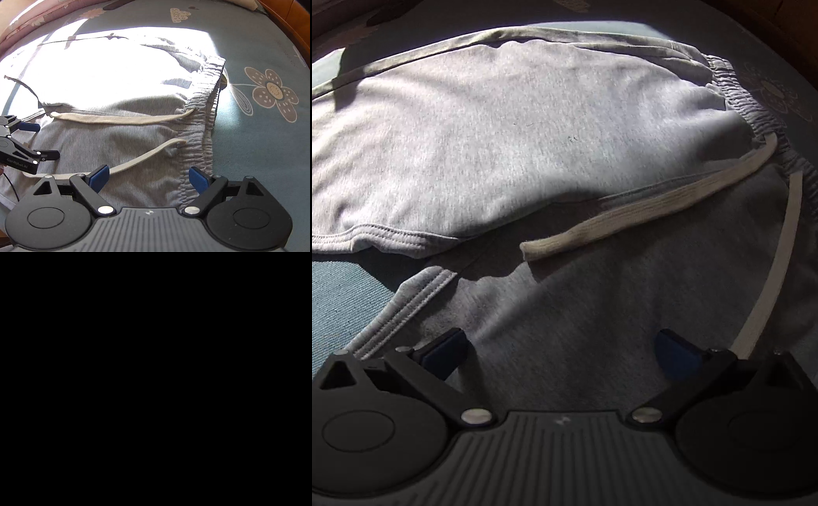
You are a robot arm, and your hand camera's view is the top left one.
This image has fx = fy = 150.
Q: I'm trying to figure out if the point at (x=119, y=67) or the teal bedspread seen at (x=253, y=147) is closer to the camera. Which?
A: The teal bedspread seen at (x=253, y=147)
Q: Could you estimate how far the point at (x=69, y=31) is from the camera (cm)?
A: Roughly 40.6 cm
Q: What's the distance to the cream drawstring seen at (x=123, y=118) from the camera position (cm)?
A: Roughly 21.9 cm
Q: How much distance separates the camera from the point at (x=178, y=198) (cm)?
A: Roughly 17.4 cm
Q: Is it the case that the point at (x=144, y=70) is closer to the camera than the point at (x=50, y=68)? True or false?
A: True
